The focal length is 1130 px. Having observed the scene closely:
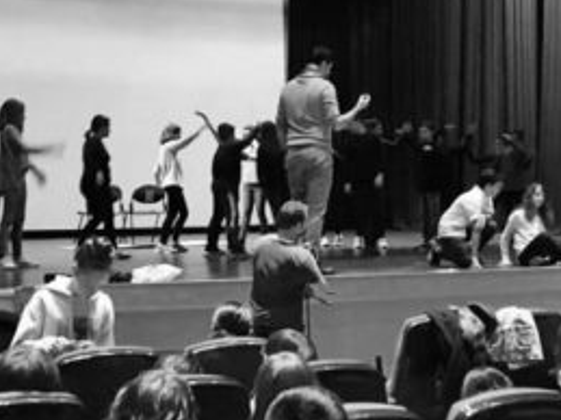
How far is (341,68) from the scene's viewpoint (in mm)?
17437

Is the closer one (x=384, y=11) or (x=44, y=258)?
(x=44, y=258)

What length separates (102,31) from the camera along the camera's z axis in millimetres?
14074

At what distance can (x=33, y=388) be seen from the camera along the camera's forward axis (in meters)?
3.25

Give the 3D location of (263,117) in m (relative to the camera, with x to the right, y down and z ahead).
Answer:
(-0.24, -1.29, 15.81)

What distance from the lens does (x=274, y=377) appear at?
9.70ft

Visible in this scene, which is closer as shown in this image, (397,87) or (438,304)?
(438,304)

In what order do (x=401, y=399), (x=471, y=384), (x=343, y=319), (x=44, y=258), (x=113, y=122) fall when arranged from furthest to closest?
(x=113, y=122) → (x=44, y=258) → (x=343, y=319) → (x=401, y=399) → (x=471, y=384)

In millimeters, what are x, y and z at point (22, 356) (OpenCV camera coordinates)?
(-744, 423, 3293)

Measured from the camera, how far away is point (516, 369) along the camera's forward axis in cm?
434

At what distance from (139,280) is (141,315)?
0.27 metres

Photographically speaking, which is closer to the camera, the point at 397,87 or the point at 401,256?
the point at 401,256

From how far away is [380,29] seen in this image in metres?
16.9

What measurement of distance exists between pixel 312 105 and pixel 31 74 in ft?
20.4

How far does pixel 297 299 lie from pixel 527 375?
170 centimetres

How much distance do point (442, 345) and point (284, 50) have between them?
1217 centimetres

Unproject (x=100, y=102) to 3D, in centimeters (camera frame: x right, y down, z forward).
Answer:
(-222, -133, 1403)

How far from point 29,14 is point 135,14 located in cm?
151

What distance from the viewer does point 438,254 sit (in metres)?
8.86

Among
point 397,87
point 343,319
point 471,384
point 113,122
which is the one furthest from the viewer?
point 397,87

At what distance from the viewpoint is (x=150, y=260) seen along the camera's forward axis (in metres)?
9.71

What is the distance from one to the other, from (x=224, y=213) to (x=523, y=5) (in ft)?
21.1

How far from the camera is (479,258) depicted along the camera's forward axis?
32.9 feet
